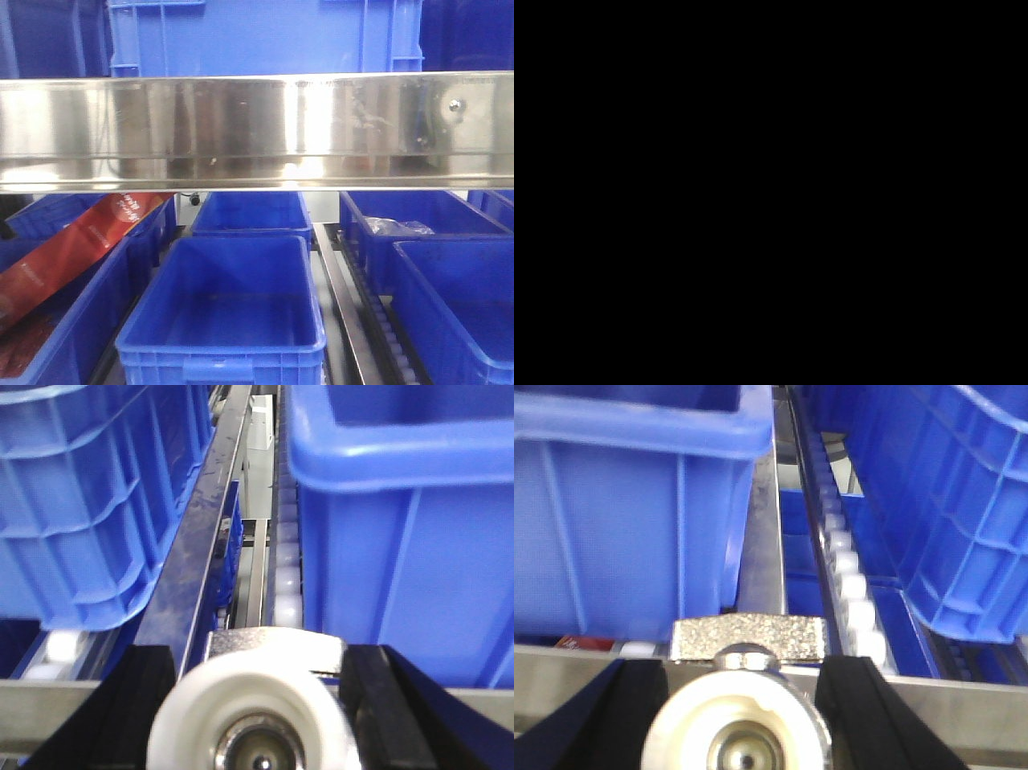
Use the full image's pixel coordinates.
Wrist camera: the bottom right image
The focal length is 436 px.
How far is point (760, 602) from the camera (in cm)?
32.7
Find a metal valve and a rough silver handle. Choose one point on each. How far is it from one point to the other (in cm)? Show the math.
Metal valve: pixel (737, 743), depth ≈ 9.1 cm
Rough silver handle: pixel (750, 636), depth ≈ 9.8 cm
Gap in the image plane ≈ 2.1 cm
Depth gap = 9.8 - 9.1 = 0.7 cm
Total distance = √(gap in the image plane² + depth gap²) = √(2.1² + 0.7²) = 2.2 cm
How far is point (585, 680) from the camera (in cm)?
28.1
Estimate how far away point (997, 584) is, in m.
0.301
